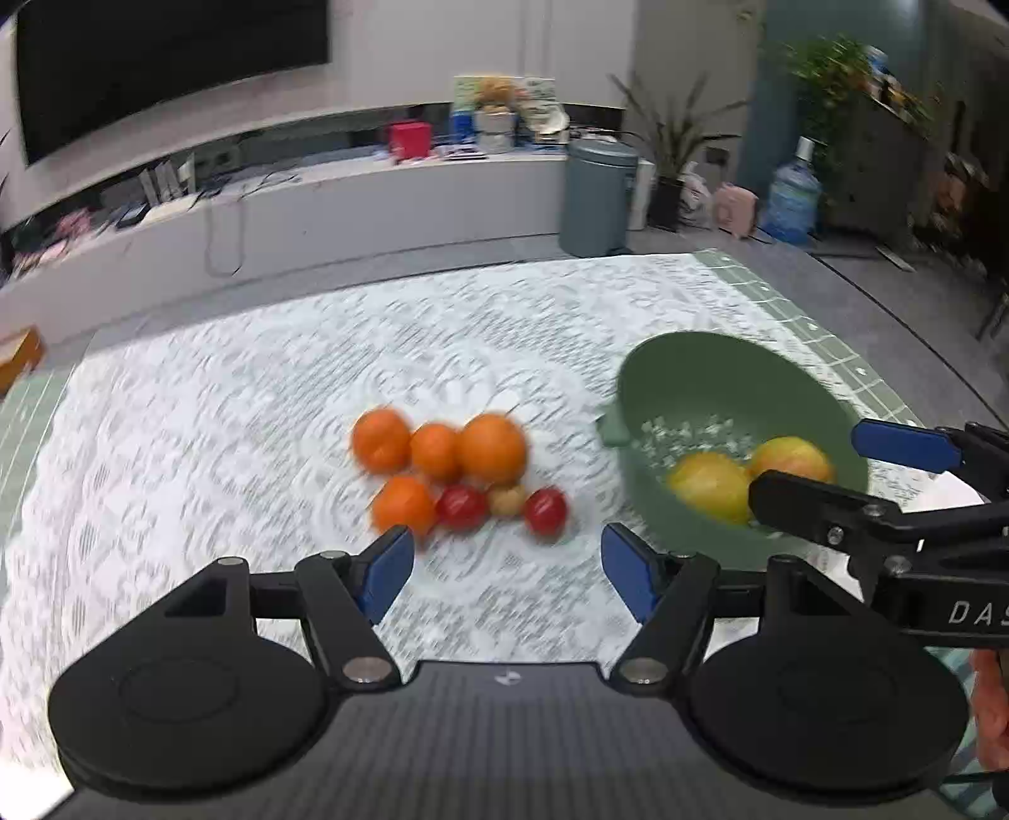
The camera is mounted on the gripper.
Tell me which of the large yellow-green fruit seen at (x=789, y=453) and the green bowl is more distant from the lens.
the green bowl
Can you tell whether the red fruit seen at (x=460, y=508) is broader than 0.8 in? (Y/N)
Y
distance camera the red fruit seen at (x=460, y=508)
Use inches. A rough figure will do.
11 in
